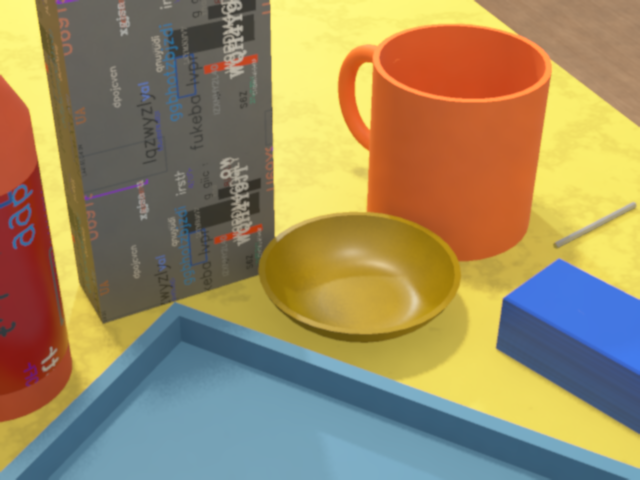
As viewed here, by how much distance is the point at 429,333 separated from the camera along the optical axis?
496 mm

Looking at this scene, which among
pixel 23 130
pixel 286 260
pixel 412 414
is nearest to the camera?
pixel 23 130

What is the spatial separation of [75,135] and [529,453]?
0.225 m

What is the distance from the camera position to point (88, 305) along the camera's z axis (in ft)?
1.677

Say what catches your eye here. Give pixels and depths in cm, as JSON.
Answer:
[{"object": "bowl", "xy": [359, 276], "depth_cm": 52.5}]

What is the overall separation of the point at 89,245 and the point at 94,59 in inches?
3.59

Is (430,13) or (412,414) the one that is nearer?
(412,414)

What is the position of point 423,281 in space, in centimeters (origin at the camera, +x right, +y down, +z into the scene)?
(5.0, 2.0, 51.6)

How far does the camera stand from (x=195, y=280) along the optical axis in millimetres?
512

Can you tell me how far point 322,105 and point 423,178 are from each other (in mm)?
176

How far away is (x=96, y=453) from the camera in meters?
0.429

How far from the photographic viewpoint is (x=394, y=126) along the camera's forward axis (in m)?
0.515

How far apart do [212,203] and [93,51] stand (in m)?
0.099

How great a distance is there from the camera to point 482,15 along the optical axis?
795 mm

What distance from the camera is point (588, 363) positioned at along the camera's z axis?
1.468 feet

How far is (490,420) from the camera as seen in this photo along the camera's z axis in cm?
42.5

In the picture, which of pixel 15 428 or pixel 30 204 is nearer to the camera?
pixel 30 204

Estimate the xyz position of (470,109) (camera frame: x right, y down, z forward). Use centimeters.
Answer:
(7.0, -6.1, 49.1)
